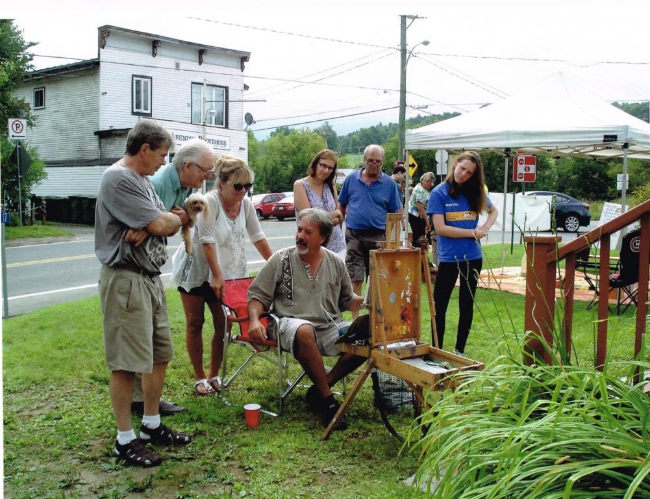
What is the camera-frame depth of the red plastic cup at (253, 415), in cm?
374.2
